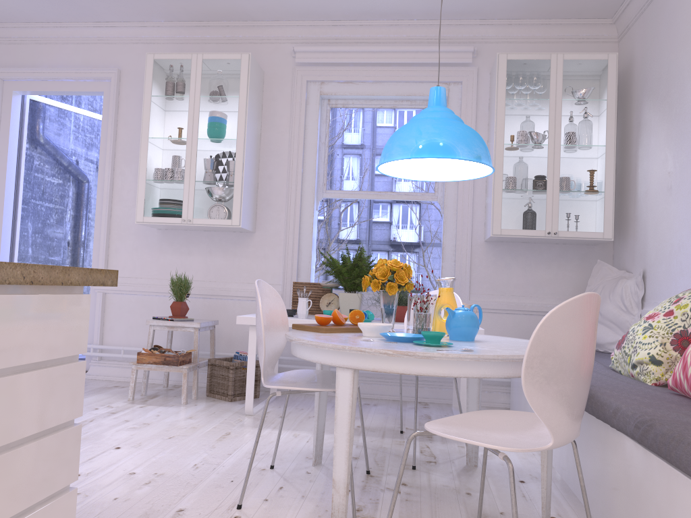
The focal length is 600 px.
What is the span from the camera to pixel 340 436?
2.04 metres

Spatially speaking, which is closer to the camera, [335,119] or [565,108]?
[565,108]

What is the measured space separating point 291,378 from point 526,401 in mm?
1803

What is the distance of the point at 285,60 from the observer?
4.83m

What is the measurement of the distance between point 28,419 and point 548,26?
451cm

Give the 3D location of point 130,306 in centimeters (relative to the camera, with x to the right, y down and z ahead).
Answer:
(-175, 39, 487)

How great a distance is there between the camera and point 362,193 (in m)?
4.84

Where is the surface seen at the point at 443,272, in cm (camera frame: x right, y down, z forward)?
(76, 10, 463)

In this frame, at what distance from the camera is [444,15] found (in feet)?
14.9

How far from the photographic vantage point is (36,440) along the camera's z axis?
4.30 ft

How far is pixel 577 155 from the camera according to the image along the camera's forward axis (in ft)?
13.6

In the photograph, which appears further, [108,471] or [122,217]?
[122,217]

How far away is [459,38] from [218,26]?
193 cm

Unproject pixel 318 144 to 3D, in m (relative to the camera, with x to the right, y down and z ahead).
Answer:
(-0.22, -0.93, 4.83)

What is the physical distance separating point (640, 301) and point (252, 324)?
246 cm

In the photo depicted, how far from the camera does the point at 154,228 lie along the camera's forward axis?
489 centimetres

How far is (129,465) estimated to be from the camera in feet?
8.66

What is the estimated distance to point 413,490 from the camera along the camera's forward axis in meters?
2.48

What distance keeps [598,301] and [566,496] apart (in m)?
1.26

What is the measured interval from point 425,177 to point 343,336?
1.16m

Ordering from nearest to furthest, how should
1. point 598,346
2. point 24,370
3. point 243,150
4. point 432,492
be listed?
1. point 24,370
2. point 432,492
3. point 598,346
4. point 243,150

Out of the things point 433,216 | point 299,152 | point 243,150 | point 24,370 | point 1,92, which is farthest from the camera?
point 433,216
